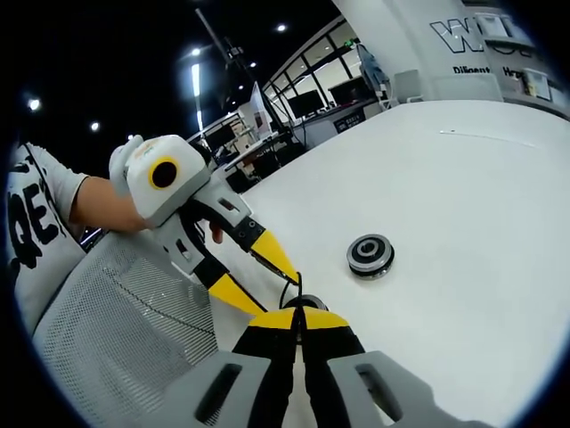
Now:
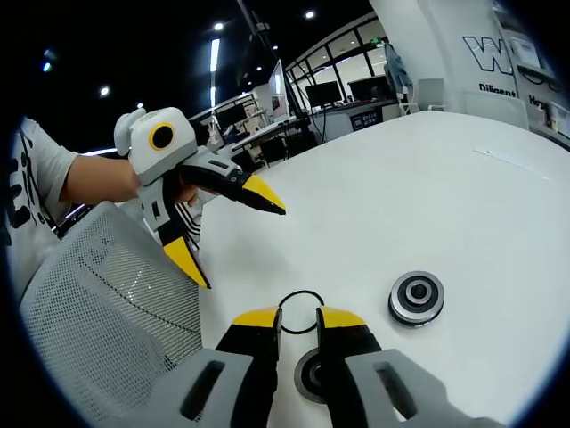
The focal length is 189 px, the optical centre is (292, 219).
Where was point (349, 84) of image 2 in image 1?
[330, 90]
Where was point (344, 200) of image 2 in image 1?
[319, 196]
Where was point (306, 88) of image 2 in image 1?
[289, 100]
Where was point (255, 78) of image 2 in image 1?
[238, 97]
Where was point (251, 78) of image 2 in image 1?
[235, 97]
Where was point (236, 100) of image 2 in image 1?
[223, 121]
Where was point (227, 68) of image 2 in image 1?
[210, 90]
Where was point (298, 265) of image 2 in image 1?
[284, 250]
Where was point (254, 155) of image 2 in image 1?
[248, 173]
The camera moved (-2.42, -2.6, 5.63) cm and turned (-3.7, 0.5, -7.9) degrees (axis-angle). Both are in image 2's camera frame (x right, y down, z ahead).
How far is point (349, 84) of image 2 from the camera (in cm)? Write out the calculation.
Same point in image 1: (330, 90)
Lens distortion: too large to triangulate
Estimated depth ≈ 254.1 cm
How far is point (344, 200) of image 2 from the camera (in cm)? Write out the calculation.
Same point in image 1: (319, 196)
Lens distortion: small
Without the rotation = (319, 196) rotated by (3.7, -0.5, 7.9) degrees = (321, 187)
Shift in x = 321 - 344 = -23 px
Pixels from centre = 321 - 292 = 29 px
Depth = (focal length · move right - pixels from centre · move ahead) / shift = (189 · (-2.42) - 29 · 5.63) / (-23) = (-457.38 - 163.27) / (-23) = -620.65 / (-23) = 27.0 cm
